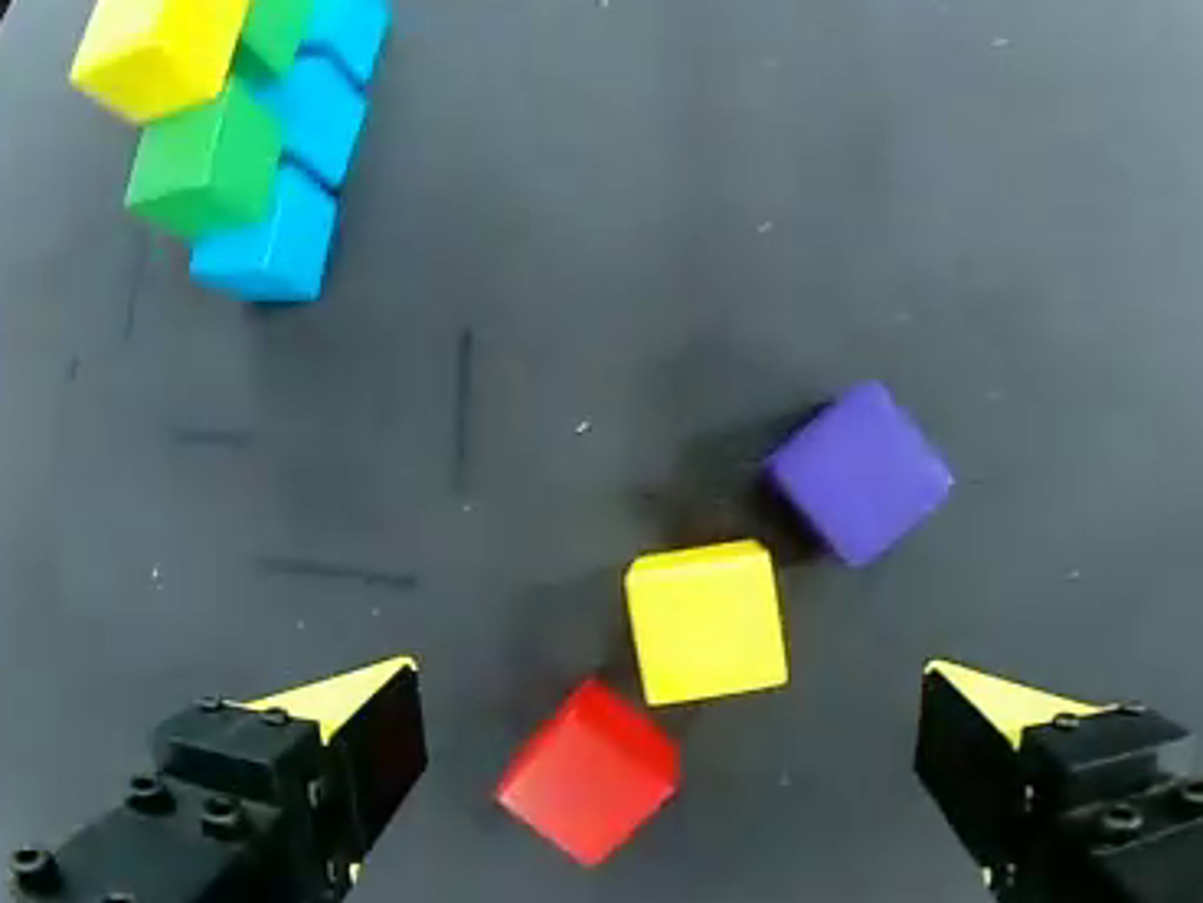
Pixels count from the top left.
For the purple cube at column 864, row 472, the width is 3.2 cm.
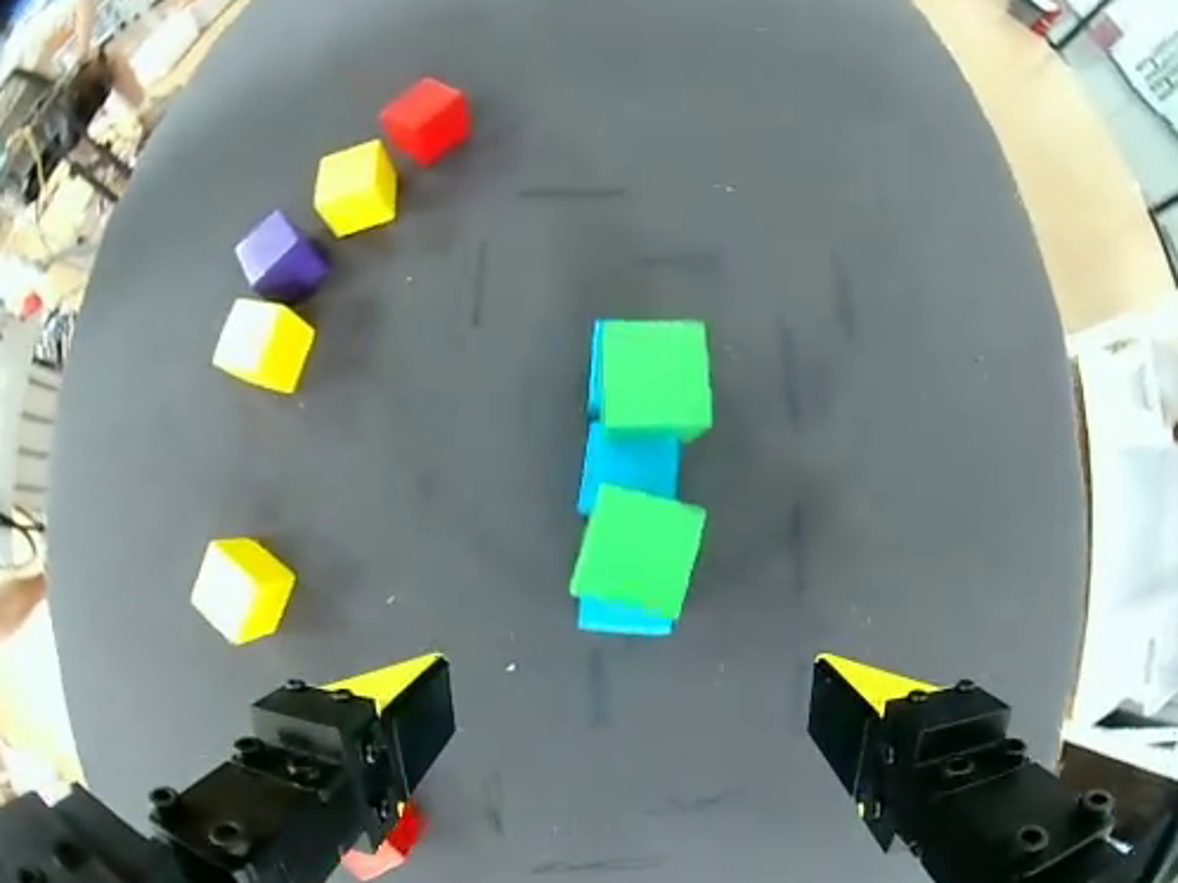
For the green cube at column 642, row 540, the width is 2.9 cm.
